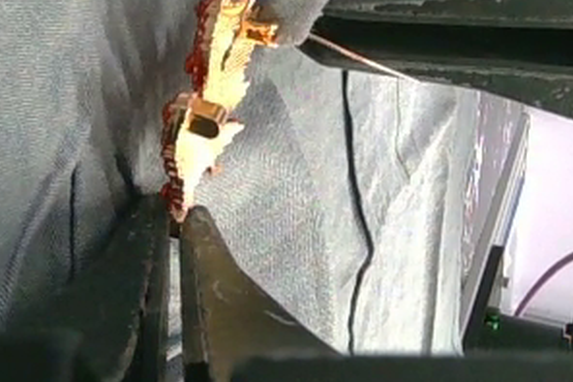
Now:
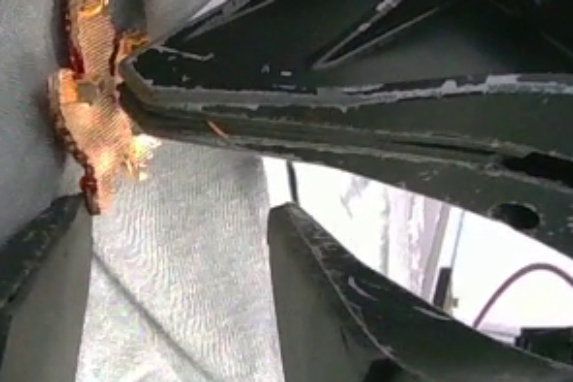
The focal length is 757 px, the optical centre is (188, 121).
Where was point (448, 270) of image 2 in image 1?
[499, 248]
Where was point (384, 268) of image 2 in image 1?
[436, 236]
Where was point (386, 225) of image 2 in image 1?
[441, 191]
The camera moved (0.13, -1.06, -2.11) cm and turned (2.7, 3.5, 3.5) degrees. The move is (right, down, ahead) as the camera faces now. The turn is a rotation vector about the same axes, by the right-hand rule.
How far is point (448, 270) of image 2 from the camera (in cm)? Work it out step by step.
In image 1: (499, 248)
Lens distortion: small
With the camera's turn undone = (499, 248) rotated by (-2.7, -3.5, -3.5) degrees = (457, 264)
Parallax in x = 457 − 448 = 9 px, too small to triangulate
Depth by eye ≈ 70.8 cm
